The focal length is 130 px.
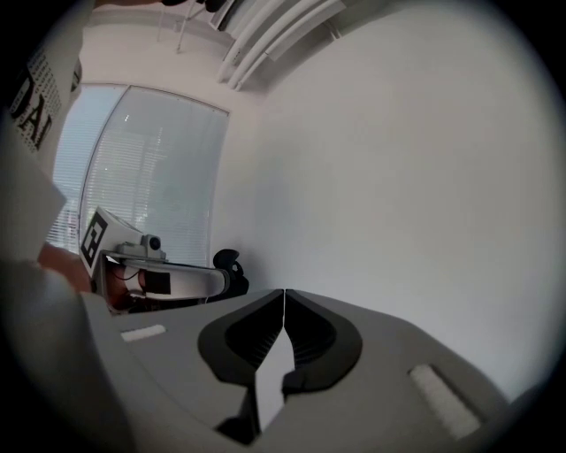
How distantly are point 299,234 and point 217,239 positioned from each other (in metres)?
0.79

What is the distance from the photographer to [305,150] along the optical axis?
70.2 centimetres

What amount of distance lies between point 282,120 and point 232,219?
947mm

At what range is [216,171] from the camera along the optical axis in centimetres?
108.6

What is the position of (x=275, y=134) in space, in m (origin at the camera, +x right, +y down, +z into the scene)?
(-0.068, -0.723, 0.947)

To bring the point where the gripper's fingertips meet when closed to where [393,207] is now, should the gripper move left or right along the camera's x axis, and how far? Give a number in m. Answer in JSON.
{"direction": "right", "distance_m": 0.377}

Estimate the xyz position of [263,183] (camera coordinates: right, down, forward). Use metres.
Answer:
(-0.162, -0.320, 1.007)

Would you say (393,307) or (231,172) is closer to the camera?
(393,307)

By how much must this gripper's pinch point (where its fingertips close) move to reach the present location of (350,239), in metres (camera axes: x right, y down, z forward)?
(0.270, 0.004, 0.388)

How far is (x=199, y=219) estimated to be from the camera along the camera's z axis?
1021 mm

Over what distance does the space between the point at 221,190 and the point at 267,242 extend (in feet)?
2.15

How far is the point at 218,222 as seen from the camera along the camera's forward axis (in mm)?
1113

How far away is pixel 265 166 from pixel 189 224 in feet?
2.56

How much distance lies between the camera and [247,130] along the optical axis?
1.24m

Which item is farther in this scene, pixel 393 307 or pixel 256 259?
pixel 256 259

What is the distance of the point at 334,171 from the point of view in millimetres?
560

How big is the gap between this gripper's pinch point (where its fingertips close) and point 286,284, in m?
0.72

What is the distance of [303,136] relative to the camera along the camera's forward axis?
28.32 inches

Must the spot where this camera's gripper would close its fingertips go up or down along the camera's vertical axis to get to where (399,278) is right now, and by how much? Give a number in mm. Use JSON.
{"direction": "down", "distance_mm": 123}

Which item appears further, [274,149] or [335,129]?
[274,149]

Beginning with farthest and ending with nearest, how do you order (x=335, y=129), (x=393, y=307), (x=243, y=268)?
(x=243, y=268), (x=335, y=129), (x=393, y=307)

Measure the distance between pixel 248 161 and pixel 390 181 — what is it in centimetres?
124.2

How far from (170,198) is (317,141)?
1.13 m

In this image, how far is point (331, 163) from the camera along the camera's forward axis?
57.4cm

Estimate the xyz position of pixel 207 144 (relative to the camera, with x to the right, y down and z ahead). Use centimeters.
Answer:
(-69.4, -72.7, 101.1)

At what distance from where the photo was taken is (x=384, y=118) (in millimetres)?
372

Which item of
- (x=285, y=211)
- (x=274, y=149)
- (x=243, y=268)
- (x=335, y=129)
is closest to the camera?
(x=335, y=129)
